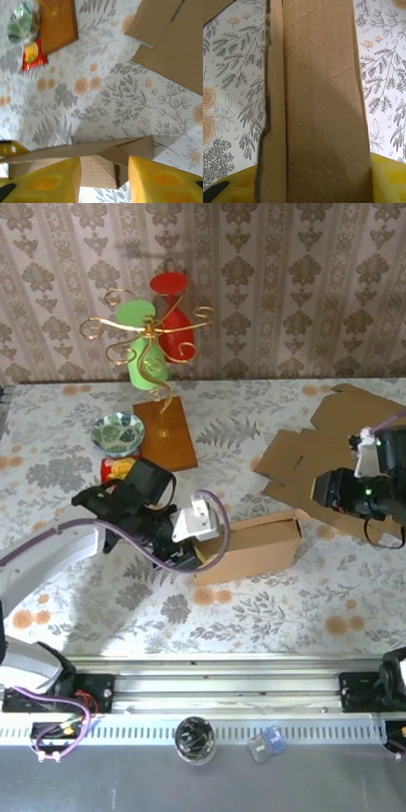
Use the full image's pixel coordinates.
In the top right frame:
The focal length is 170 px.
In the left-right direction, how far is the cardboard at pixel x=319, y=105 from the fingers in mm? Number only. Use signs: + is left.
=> +4
